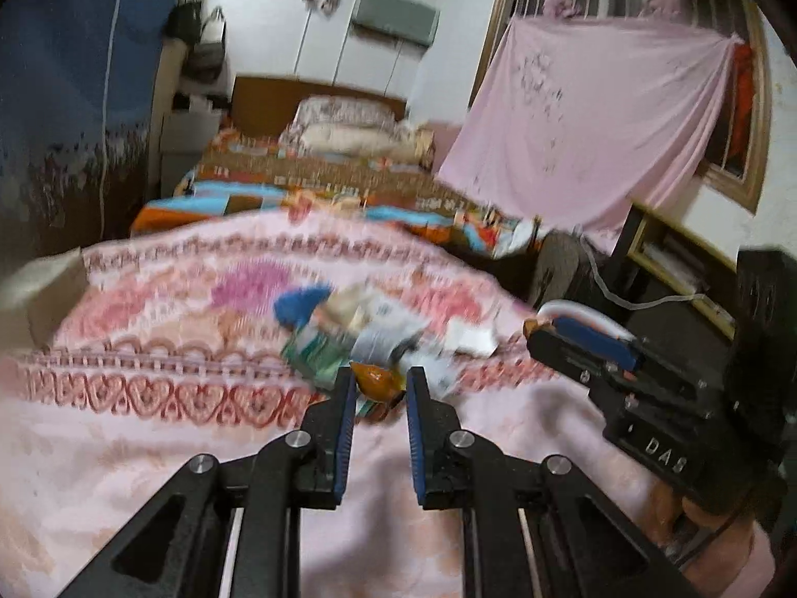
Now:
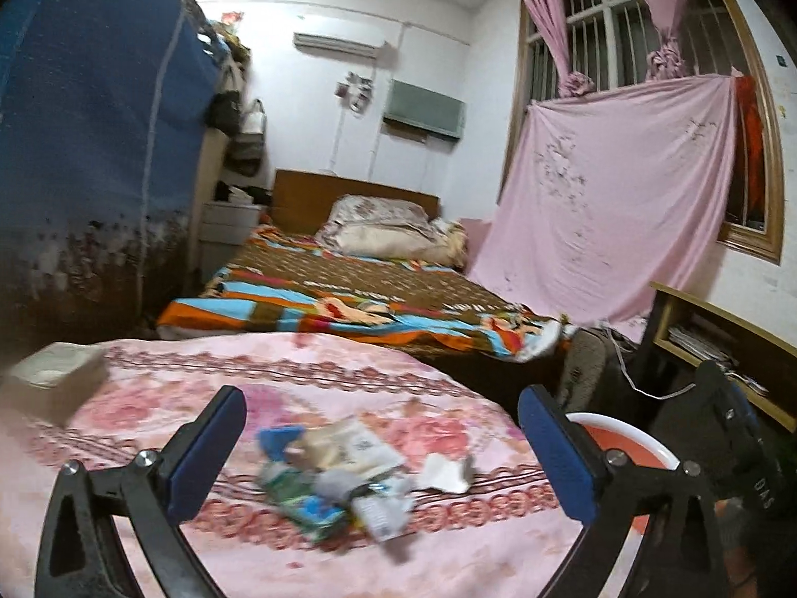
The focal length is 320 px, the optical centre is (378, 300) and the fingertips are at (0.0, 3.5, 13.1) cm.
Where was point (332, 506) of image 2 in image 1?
[379, 366]
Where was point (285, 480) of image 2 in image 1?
[319, 347]
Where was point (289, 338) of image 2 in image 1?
[282, 216]
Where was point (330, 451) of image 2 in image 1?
[355, 315]
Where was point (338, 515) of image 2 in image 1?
[387, 377]
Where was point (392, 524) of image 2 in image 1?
[447, 378]
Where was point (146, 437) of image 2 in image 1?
[146, 331]
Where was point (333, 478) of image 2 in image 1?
[373, 336]
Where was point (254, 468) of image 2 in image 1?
[272, 343]
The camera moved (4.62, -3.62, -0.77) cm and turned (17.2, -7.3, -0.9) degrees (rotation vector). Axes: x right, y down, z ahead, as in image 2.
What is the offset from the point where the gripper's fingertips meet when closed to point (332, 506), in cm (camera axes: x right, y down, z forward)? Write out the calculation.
Match in image 1: (379, 366)
Lens distortion: too large to triangulate
Depth by eye ≈ 16.2 cm
Right of the camera ≈ -2.8 cm
Down from the camera ≈ 12.4 cm
From the fingertips = (right, down, depth) - fingertips = (-2.8, 12.4, 16.2) - (0.0, 3.5, 13.1) = (-2.8, 8.9, 3.1) cm
Between the fingers? no
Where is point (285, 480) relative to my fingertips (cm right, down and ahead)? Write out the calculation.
Match in image 1: (319, 347)
Lens distortion: too large to triangulate
Depth by eye ≈ 17.0 cm
Right of the camera ≈ -5.8 cm
Down from the camera ≈ 11.3 cm
From the fingertips = (right, down, depth) - fingertips = (-5.8, 11.3, 17.0) - (0.0, 3.5, 13.1) = (-5.8, 7.8, 3.9) cm
Between the fingers? no
